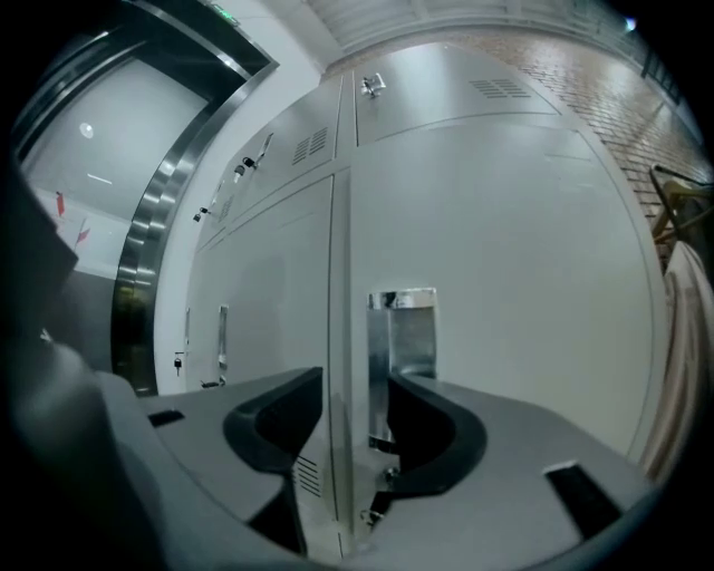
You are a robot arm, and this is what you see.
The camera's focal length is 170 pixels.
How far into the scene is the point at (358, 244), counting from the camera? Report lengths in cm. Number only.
14
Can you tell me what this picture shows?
A fisheye view shows a grey and black gripper in front of pale grey metal lockers with vents, handles and keys, with a brick-patterned floor or wall to one side and a shiny metal door frame to the other.
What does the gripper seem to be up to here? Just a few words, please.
Probably opening or closing a locker door
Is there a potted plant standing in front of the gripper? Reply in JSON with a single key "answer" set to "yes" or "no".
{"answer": "no"}
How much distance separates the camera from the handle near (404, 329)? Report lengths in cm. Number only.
11
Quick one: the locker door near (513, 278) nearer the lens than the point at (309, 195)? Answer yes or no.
Yes
